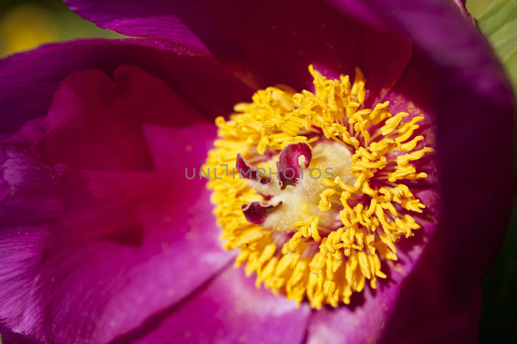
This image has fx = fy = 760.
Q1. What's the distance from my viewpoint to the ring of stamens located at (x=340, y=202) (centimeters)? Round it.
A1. approx. 14 centimeters

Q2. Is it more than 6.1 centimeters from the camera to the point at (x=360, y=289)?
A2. yes

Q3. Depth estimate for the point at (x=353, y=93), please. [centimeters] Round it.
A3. approx. 14 centimeters

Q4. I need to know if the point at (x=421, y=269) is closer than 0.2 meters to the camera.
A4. yes

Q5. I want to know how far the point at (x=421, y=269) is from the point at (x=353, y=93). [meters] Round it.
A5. approx. 0.04 meters

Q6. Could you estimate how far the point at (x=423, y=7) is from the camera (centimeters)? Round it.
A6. approx. 11 centimeters

